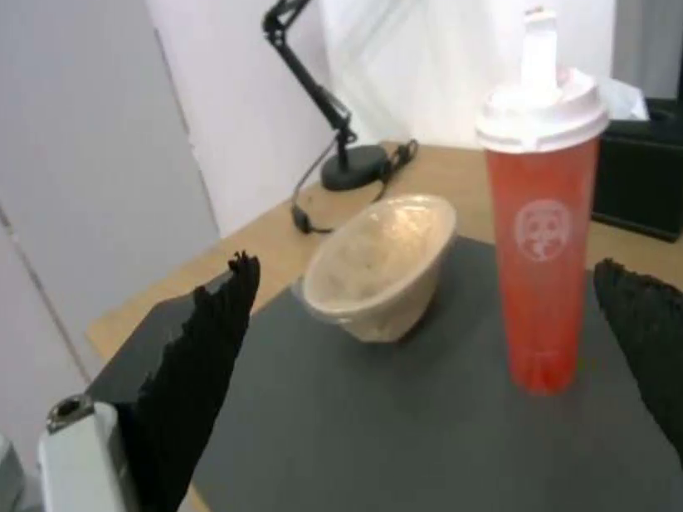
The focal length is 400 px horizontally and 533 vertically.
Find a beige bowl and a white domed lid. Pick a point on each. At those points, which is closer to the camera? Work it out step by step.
Beige bowl: pixel (368, 282), depth ~ 48.3 cm
White domed lid: pixel (554, 110), depth ~ 25.6 cm
Compare the depths: 25.6 < 48.3
Closer: white domed lid
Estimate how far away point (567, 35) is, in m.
0.66
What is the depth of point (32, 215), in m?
0.85
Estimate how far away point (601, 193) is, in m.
0.52
